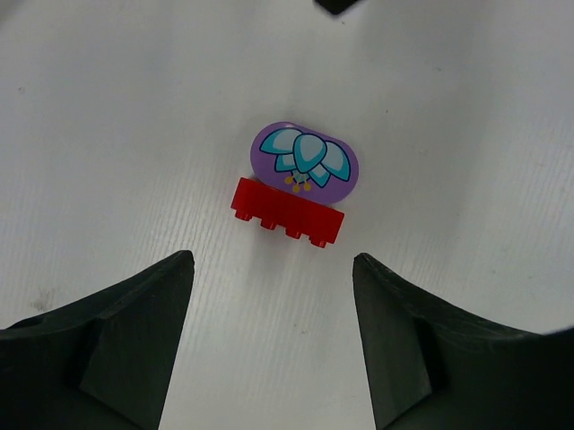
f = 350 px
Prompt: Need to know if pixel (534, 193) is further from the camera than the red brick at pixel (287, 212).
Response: Yes

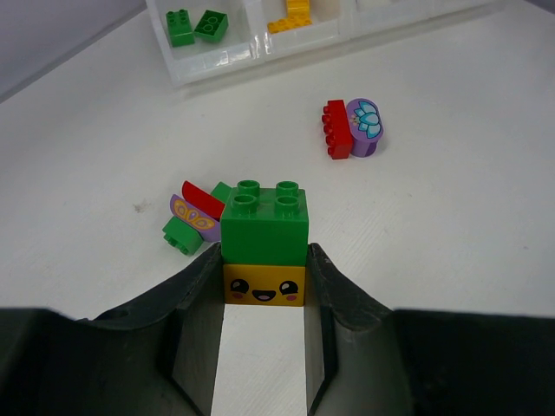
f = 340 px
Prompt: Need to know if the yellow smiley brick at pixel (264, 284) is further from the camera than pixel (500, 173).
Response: No

